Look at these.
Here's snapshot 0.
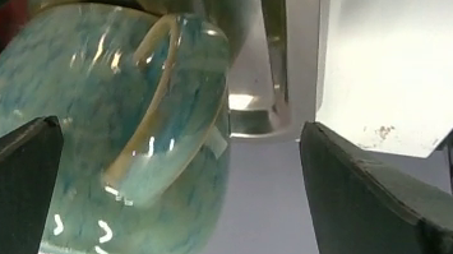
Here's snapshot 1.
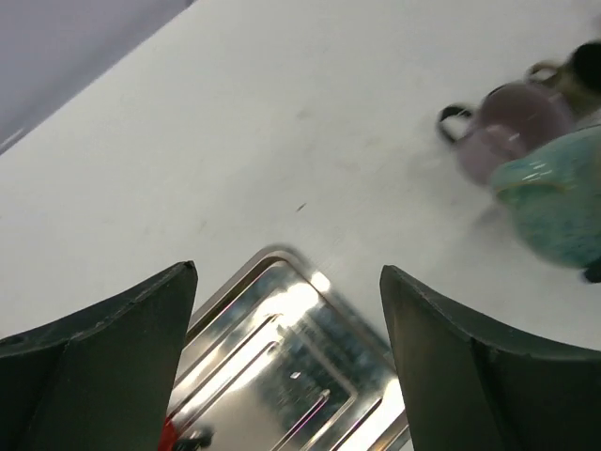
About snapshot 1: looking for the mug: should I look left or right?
Right
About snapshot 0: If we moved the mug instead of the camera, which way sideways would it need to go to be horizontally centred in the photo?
Right
